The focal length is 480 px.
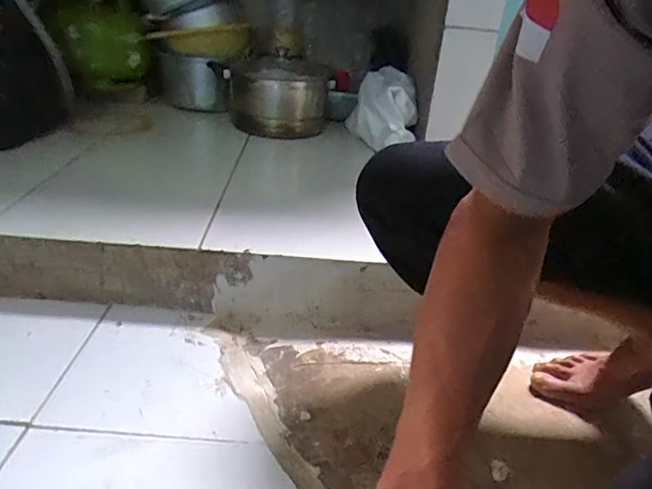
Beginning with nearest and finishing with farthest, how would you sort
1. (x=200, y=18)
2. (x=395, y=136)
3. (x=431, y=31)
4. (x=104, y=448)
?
(x=104, y=448), (x=395, y=136), (x=200, y=18), (x=431, y=31)

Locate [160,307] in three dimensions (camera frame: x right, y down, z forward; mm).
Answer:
(-237, 91, 691)

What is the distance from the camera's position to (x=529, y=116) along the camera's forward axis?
11.11 inches

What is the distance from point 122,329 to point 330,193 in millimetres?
792

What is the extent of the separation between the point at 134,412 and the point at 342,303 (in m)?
0.306

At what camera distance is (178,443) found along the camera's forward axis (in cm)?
51.4

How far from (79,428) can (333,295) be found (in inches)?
13.83

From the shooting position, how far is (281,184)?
1.230 meters

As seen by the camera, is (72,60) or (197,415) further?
(72,60)

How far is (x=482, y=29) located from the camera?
1008 mm

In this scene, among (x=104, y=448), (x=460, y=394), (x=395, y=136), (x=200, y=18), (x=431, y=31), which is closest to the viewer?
(x=460, y=394)

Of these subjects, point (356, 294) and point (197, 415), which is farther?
point (356, 294)

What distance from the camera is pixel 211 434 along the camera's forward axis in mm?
526

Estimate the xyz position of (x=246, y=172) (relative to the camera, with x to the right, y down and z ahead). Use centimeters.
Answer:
(-19.1, -17.3, 115.5)

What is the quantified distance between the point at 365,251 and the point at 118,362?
1036mm

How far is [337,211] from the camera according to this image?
1430 millimetres

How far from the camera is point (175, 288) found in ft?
2.260

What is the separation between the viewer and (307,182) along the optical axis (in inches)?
50.33

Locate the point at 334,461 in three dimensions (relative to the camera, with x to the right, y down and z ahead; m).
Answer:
(0.009, 0.234, 0.518)

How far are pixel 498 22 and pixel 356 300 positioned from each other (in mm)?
714

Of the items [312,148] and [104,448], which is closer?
[104,448]

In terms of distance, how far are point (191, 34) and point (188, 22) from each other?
36 mm

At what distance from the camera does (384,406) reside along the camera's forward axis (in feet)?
1.907
